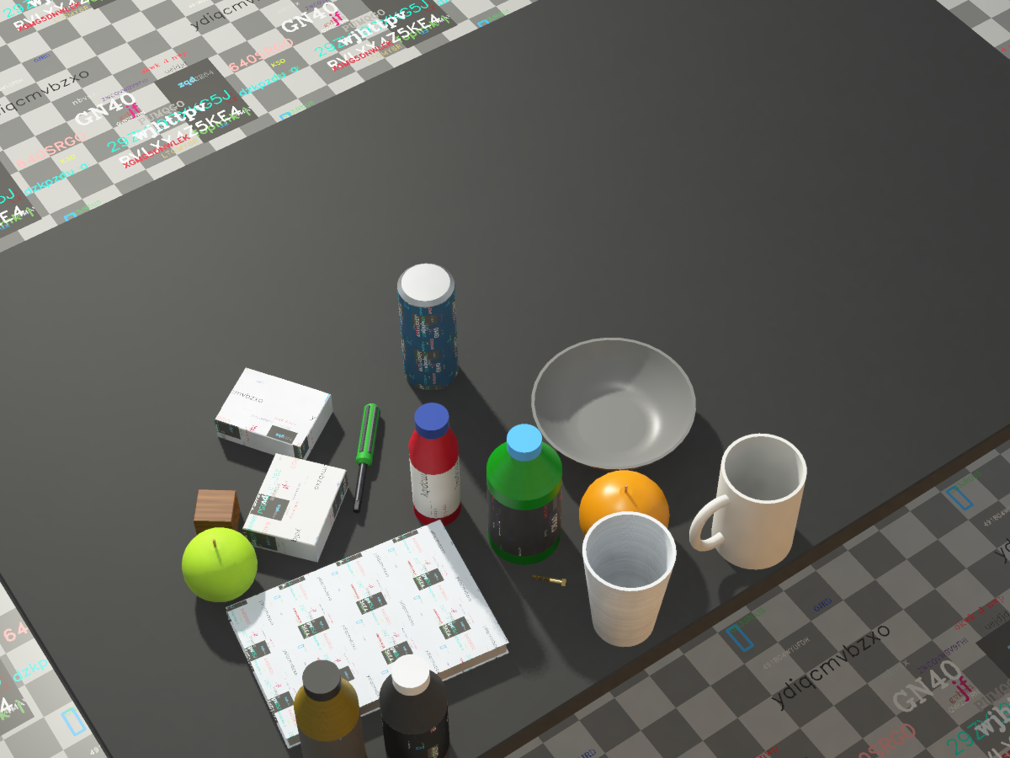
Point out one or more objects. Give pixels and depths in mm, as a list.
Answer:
- cup (627,563): 1661 mm
- bottle (434,467): 1665 mm

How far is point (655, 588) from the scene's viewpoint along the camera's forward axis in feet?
5.170

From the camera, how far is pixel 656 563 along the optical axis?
1.639m

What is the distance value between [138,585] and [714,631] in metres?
0.919

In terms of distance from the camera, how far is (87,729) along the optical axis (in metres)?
2.316

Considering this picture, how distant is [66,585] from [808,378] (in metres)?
0.727

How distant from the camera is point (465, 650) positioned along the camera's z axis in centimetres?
164.2

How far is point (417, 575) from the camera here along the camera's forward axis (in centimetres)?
168.8

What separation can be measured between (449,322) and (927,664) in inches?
36.49

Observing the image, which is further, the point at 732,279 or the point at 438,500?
the point at 732,279

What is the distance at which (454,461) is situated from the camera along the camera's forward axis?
1.676 meters

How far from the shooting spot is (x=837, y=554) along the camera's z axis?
8.077ft

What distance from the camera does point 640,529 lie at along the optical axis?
1.624m

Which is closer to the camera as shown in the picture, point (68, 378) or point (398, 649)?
point (398, 649)

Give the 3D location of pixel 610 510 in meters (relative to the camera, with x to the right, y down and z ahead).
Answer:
(0.093, 0.116, 1.667)

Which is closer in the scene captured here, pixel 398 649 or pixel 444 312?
pixel 398 649

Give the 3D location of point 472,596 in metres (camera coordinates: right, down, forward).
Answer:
(-0.029, 0.192, 1.675)

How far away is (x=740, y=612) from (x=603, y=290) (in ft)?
2.167
